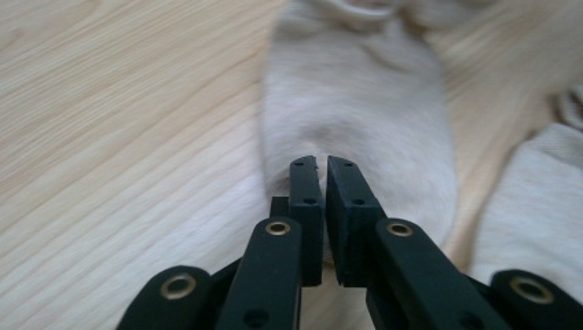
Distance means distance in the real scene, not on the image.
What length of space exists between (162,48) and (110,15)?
0.145 feet

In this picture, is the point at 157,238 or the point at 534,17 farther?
the point at 534,17

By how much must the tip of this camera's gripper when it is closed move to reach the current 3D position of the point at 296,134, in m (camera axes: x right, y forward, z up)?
(-0.008, 0.000, 0.019)

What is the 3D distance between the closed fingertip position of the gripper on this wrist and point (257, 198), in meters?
0.02

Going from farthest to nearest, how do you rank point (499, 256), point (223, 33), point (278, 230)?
1. point (223, 33)
2. point (499, 256)
3. point (278, 230)

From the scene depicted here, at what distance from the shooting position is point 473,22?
0.16 meters

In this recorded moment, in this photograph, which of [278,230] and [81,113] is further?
[81,113]

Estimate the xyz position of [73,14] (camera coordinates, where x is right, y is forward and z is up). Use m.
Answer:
(-0.124, 0.168, 0.086)

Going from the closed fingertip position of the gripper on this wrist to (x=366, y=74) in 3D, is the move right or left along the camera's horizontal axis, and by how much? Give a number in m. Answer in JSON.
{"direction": "right", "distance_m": 0.024}

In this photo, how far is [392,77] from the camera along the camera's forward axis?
0.13 m

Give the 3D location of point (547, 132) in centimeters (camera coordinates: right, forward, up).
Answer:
(10.6, 12.2, 1.3)

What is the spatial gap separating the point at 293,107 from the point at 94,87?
10.0 centimetres

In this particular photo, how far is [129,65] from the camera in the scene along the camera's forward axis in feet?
0.49

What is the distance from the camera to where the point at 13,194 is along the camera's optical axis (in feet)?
0.39

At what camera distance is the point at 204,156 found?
12.6cm

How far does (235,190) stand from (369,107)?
0.205 feet

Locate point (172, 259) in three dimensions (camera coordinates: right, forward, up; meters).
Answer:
(-0.043, 0.107, -0.034)

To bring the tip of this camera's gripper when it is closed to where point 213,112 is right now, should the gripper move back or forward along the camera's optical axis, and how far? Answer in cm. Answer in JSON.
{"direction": "forward", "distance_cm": 2.3}

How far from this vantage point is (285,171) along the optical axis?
0.347 feet

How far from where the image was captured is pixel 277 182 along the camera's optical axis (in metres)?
0.11

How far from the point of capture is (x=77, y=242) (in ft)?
0.36

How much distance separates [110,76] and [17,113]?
4.3 centimetres

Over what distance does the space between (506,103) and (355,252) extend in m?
0.12

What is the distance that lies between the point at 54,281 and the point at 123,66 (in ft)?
0.33

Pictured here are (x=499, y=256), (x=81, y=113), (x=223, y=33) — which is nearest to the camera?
(x=499, y=256)

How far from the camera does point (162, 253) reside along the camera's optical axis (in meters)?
0.11

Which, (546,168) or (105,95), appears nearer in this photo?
(546,168)
